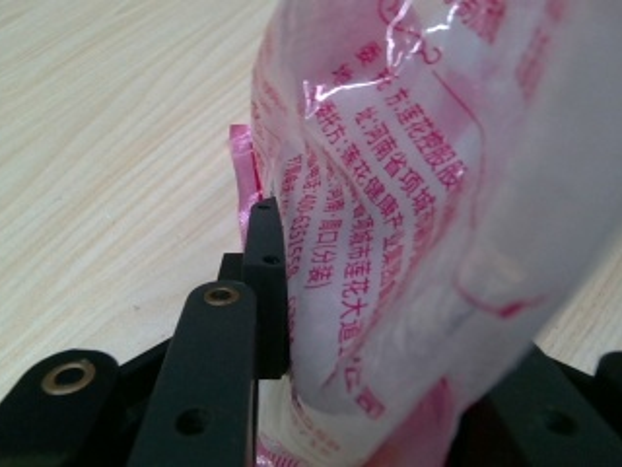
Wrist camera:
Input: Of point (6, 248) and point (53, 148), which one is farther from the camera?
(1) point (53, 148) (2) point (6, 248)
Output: (1)
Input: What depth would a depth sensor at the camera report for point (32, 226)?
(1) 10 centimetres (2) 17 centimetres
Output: (2)
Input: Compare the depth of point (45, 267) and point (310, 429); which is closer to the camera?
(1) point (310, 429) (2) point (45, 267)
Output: (1)
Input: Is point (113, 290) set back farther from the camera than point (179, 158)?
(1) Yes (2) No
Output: (2)
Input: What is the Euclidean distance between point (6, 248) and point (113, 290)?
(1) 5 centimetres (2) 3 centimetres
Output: (1)
